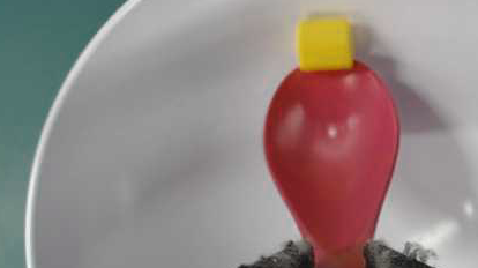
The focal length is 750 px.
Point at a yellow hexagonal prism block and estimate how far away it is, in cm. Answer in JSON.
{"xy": [325, 43], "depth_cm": 20.0}
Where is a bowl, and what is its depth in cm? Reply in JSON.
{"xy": [125, 172], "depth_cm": 21.8}
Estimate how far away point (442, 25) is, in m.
0.21
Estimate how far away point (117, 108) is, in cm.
21.0
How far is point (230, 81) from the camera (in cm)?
22.6
